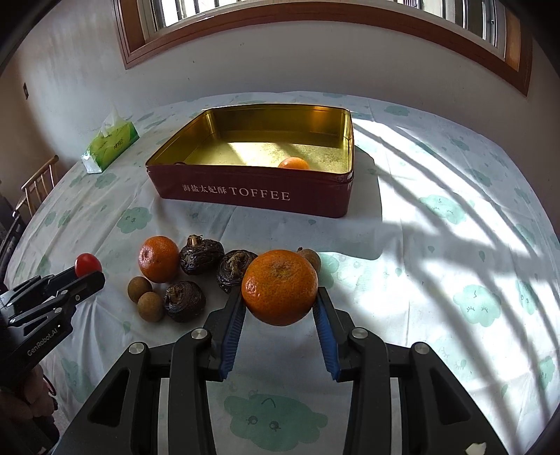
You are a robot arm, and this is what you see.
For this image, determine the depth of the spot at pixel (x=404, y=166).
Roughly 9.8 inches.
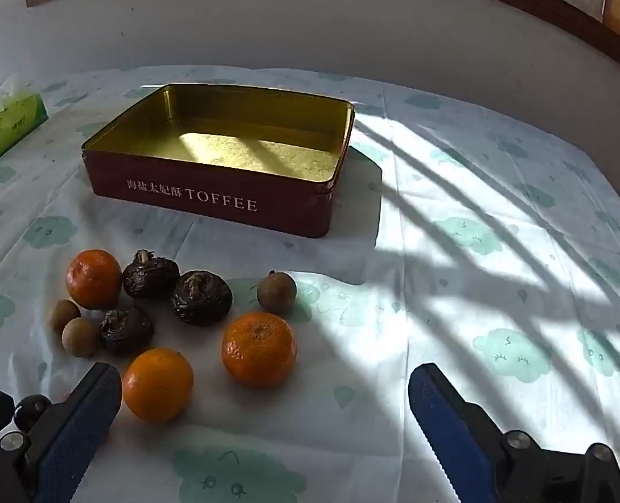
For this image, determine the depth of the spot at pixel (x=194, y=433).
Roughly 6.4 inches.
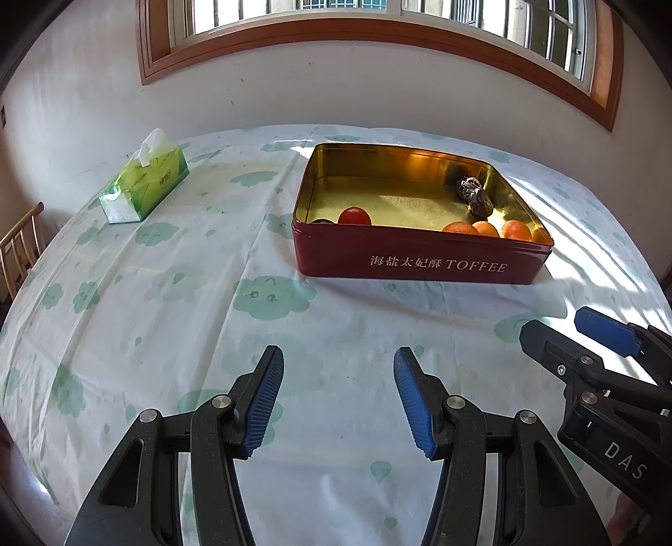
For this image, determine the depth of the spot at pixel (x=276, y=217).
Roughly 10.3 inches.
